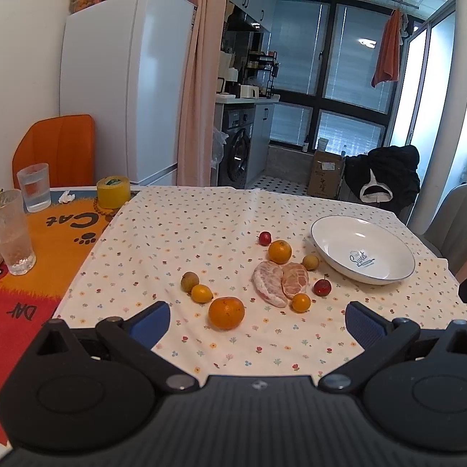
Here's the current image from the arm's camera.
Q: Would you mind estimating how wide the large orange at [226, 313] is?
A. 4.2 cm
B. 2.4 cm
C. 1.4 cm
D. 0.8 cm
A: A
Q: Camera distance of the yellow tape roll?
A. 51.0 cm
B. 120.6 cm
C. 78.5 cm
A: A
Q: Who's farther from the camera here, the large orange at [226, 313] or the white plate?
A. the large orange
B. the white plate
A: B
